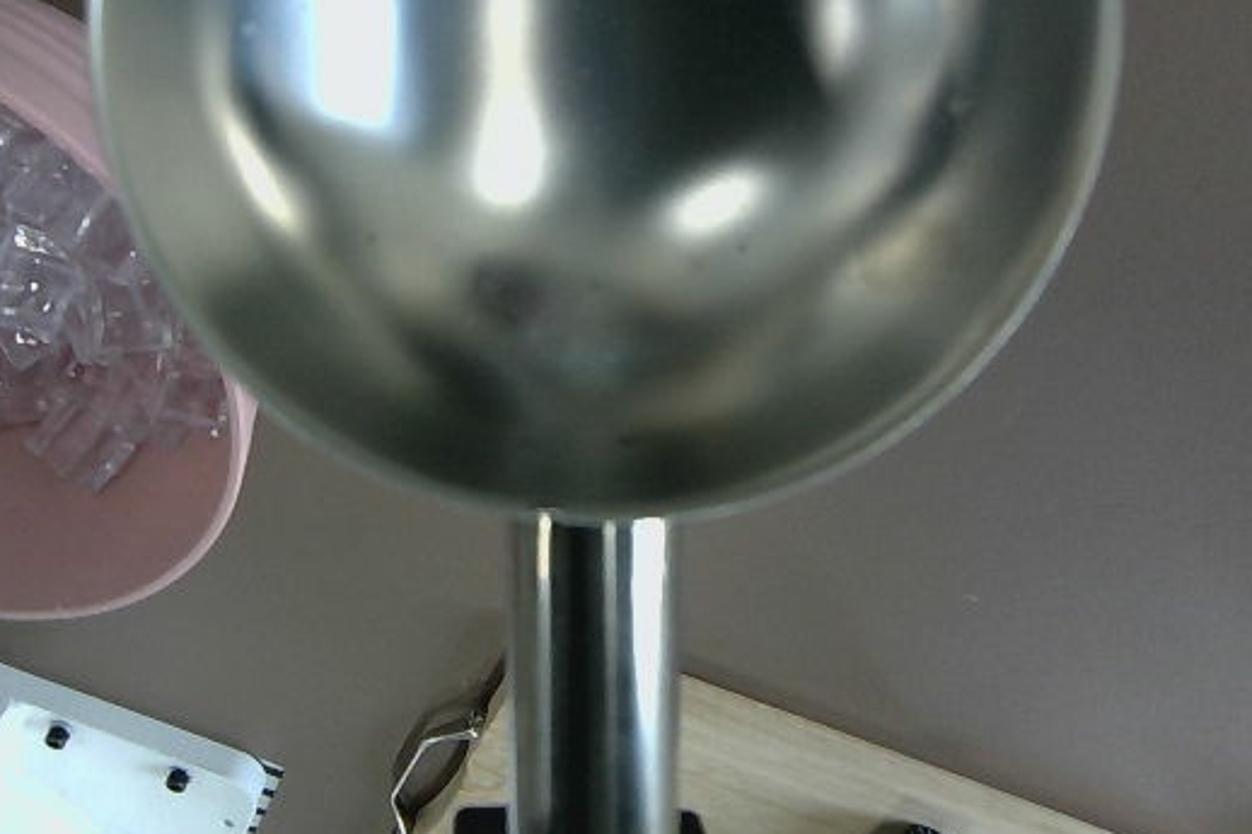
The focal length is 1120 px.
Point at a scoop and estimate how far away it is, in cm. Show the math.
Position in the image: (610, 71)
Edge pixels: (158, 265), (1050, 265)
Size in pixels = 1050 − 158 = 892 px
True size ≈ 8.9 cm
Distance from the camera = focal length × true size ÷ size in pixels = 1120 × 8.9 ÷ 892 = 11.2 cm
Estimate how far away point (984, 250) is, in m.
0.105
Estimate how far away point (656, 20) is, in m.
0.113
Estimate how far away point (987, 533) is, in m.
0.383
